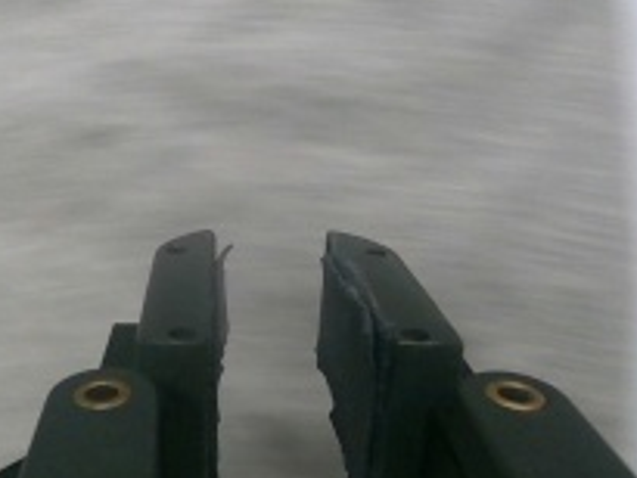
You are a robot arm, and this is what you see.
How do the point at x=194, y=392 and the cloth at x=29, y=85 compare, which is closer to the camera?
the point at x=194, y=392
The point at x=125, y=429 is it farther from camera than the point at x=278, y=470? (Y/N)
N
i need the depth for the point at x=45, y=225
roughly 152 millimetres
what is distance of the point at x=582, y=346 to the camera
roughly 146 millimetres
